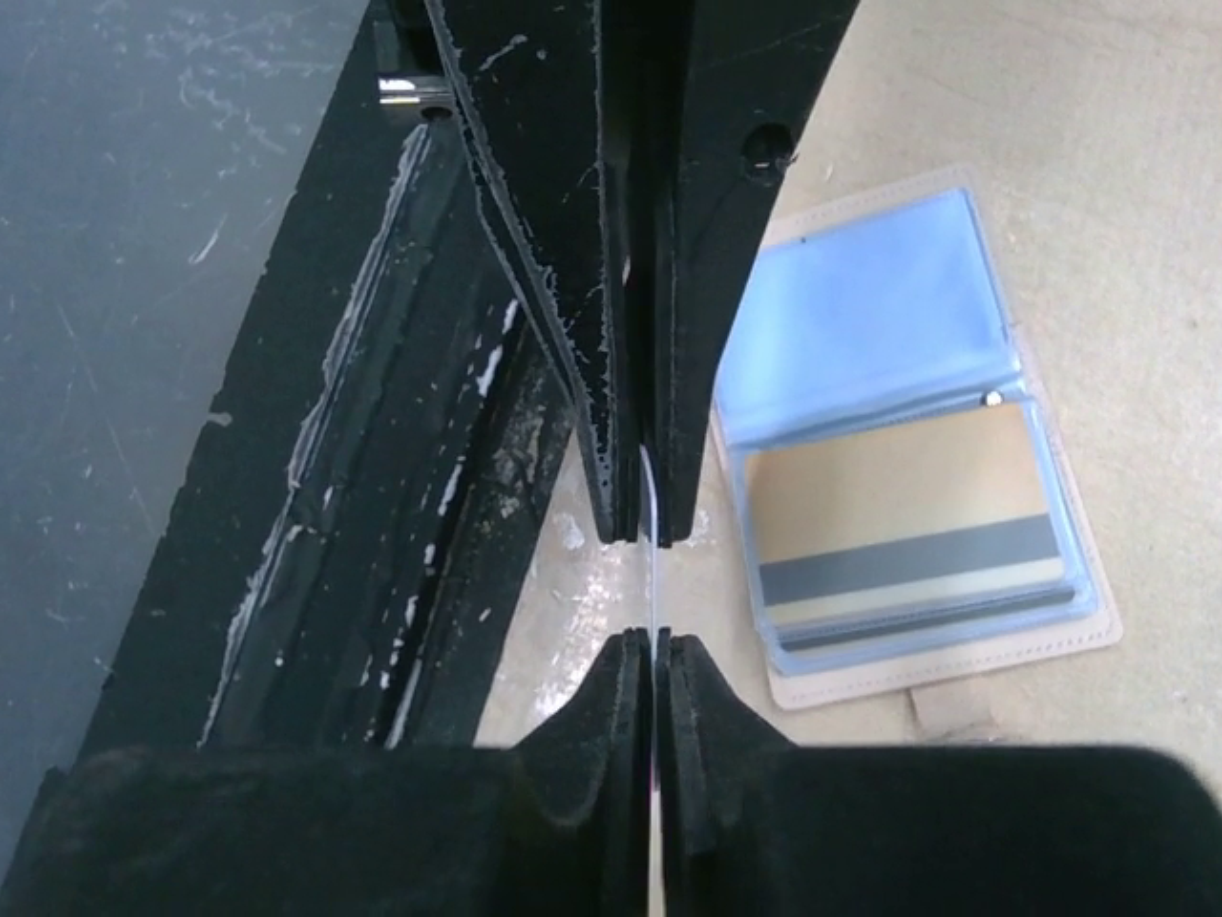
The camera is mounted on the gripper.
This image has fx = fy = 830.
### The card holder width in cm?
10.0

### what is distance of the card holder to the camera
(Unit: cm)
24.5

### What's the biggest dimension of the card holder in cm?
14.8

